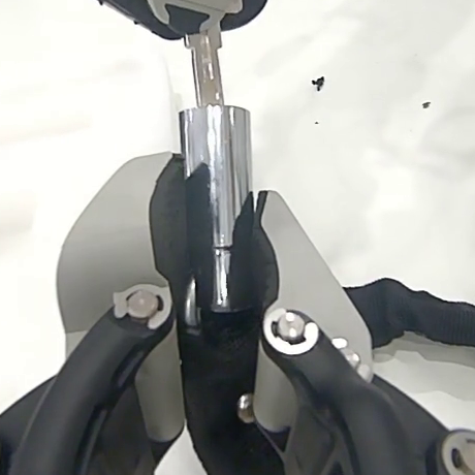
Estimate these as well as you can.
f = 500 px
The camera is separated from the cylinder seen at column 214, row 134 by 12.1 cm.
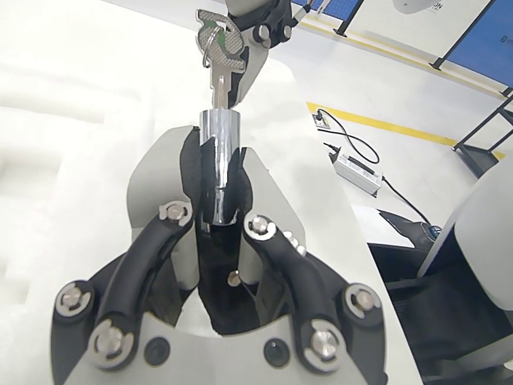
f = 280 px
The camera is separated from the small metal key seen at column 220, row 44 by 13.0 cm.
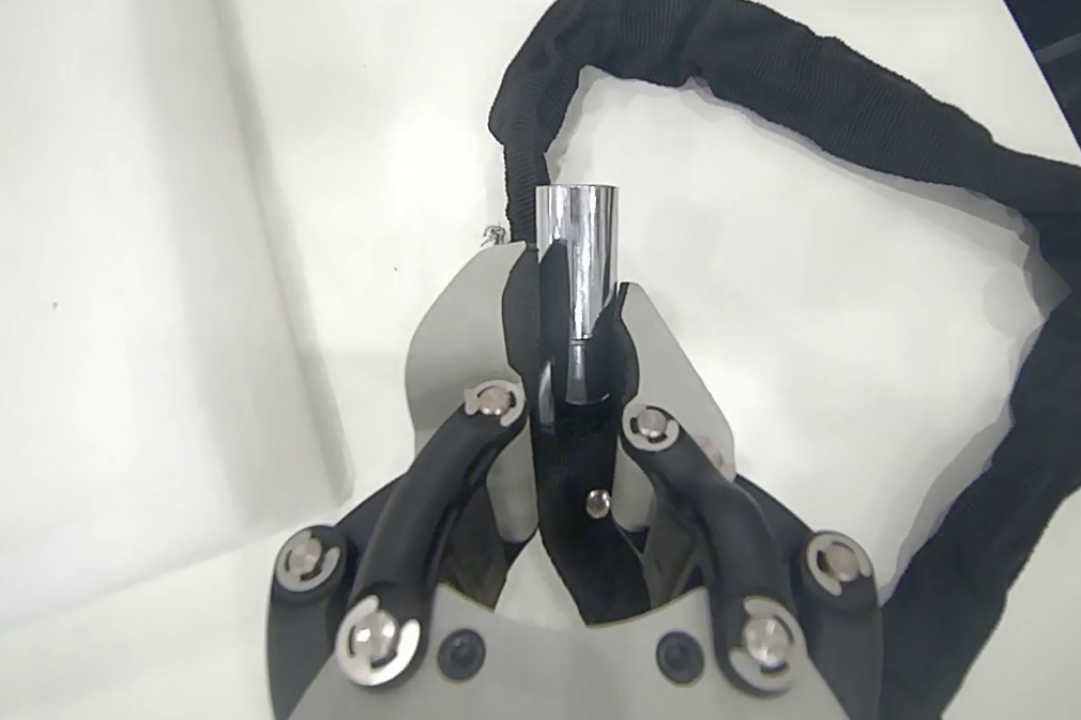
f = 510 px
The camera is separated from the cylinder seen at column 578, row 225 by 11.7 cm.
